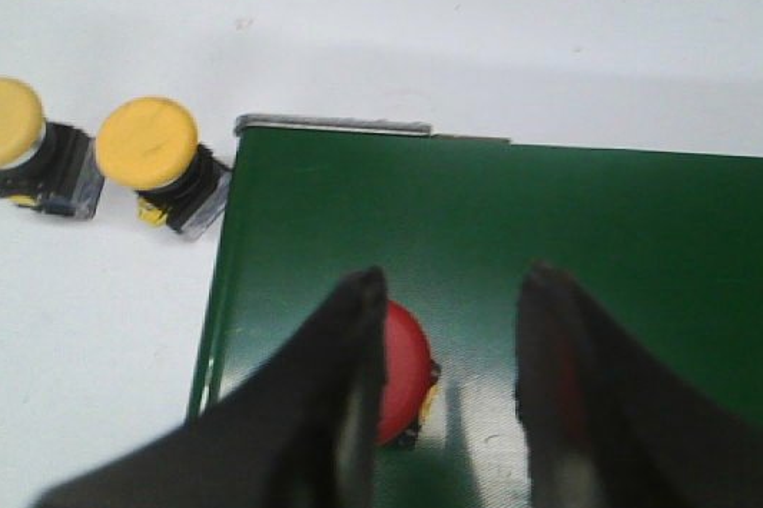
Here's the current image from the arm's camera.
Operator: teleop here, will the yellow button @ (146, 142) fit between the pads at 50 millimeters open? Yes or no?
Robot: yes
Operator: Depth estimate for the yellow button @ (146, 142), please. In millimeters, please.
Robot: 270 millimeters
